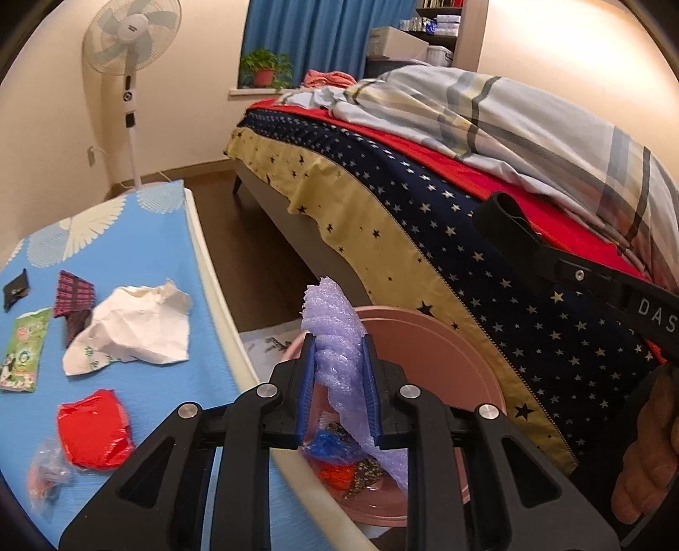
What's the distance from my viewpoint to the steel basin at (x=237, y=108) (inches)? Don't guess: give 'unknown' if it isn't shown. unknown
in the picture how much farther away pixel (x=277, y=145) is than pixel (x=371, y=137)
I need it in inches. 8.9 in
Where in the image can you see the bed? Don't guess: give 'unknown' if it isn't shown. (x=425, y=221)
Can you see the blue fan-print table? yes
